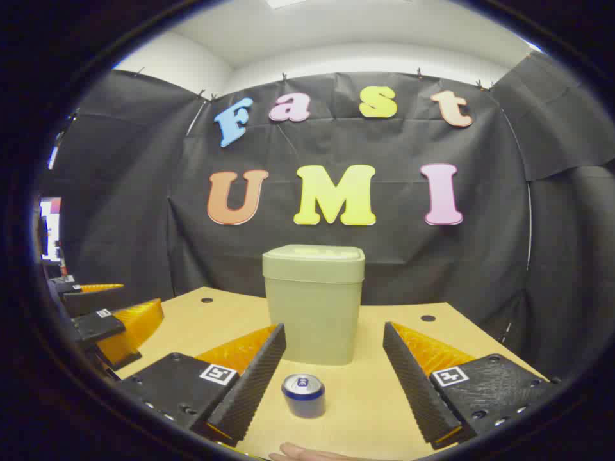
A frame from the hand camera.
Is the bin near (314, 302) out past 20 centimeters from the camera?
yes

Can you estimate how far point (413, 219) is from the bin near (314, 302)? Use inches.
24.0 inches

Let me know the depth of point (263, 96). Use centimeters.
99.3 centimeters

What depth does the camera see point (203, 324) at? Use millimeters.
549 millimeters

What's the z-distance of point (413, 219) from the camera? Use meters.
0.760 meters

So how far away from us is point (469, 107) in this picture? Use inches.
23.4 inches

